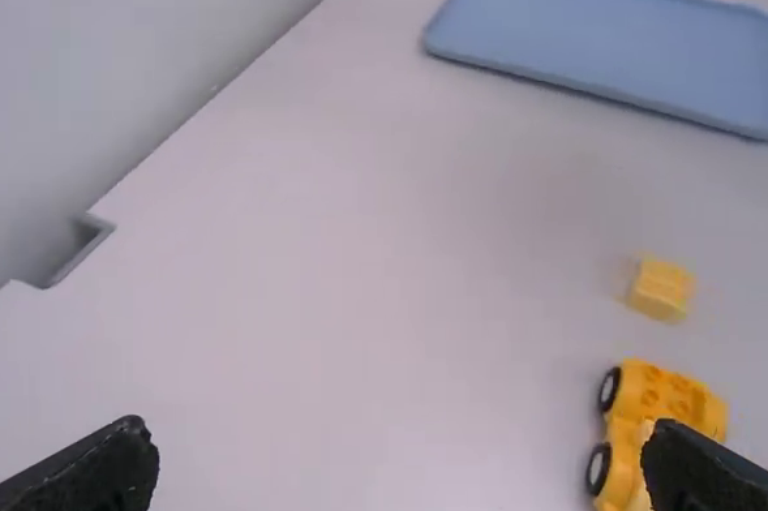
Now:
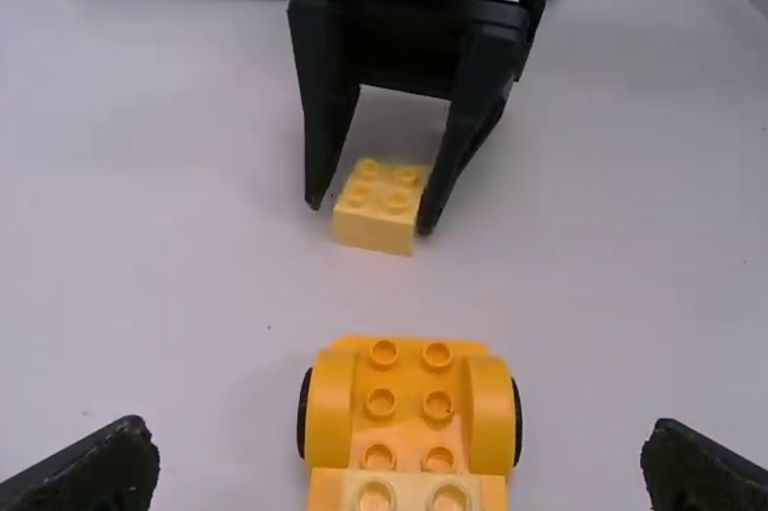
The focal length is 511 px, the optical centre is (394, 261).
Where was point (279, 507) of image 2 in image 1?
[582, 432]
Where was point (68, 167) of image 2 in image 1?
[446, 201]
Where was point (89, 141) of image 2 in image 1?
[455, 185]
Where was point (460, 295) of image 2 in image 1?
[686, 351]
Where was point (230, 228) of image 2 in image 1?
[547, 270]
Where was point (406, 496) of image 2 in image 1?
hidden
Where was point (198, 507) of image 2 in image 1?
[542, 419]
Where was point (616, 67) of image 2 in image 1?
out of view
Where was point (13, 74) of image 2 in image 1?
[400, 122]
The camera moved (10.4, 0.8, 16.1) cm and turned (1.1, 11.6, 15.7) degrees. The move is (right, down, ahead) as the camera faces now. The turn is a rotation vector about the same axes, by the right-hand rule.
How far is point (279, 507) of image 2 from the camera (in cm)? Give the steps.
Same point in image 1: (582, 432)
Lens distortion: small
Without the rotation = (582, 432) rotated by (-1.1, -11.6, -15.7) degrees = (511, 392)
Shift in x = 511 − 279 = 232 px
Pixels from centre = 511 − 394 = 117 px
Depth = (focal length × move right − pixels from centre × move ahead) / shift = (511 × 10.4 − 117 × 16.1) / 232 = (5314.4 − 1883.7) / 232 = 3430.7 / 232 = 14.8 cm
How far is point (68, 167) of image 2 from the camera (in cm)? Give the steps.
Same point in image 1: (446, 201)
Lens distortion: small
Without the rotation = (446, 201) rotated by (-1.1, -11.6, -15.7) degrees = (327, 213)
Shift in x = 327 − 68 = 259 px
Pixels from centre = 327 − 394 = -67 px
Depth = (focal length × move right − pixels from centre × move ahead) / shift = (511 × 10.4 − (-67) × 16.1) / 259 = (5314.4 − (-1078.7)) / 259 = 6393.1 / 259 = 24.7 cm
